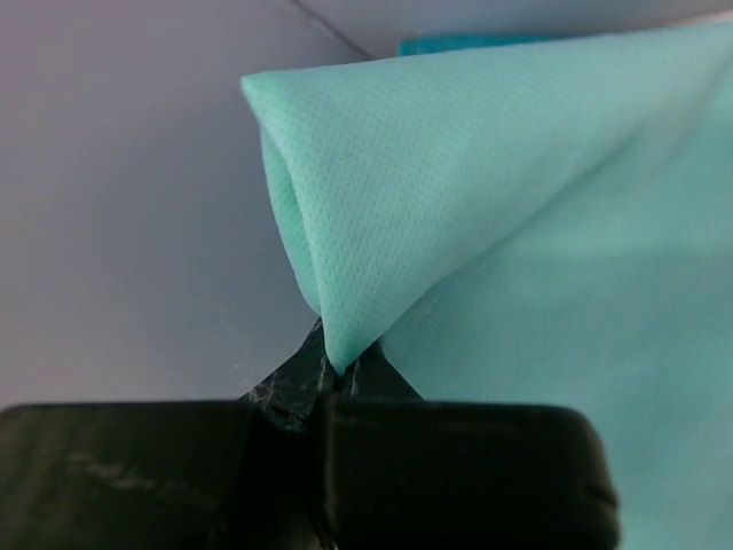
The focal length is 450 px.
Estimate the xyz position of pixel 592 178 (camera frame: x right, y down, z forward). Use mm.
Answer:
(90, -40, 179)

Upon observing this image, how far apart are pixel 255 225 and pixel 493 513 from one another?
0.707 feet

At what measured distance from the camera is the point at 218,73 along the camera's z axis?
0.208 metres

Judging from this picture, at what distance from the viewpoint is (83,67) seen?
0.167 metres

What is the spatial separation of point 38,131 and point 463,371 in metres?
0.180

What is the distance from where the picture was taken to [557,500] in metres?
0.030

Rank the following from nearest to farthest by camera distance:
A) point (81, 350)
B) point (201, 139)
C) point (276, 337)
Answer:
point (81, 350) < point (201, 139) < point (276, 337)

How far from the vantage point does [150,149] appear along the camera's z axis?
0.616 ft

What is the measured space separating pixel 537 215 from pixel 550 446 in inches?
6.45

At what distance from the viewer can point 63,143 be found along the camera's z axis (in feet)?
0.539

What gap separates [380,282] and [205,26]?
0.540 feet

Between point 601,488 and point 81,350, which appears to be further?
point 81,350

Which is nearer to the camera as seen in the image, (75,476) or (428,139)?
(75,476)

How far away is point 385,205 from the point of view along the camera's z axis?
114 millimetres

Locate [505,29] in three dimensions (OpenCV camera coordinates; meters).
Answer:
(0.072, -0.130, 0.232)

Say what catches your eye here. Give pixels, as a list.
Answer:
- mint-aqua t-shirt (515, 206)

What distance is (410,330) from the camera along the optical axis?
6.68 inches

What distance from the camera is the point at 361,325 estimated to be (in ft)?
0.363
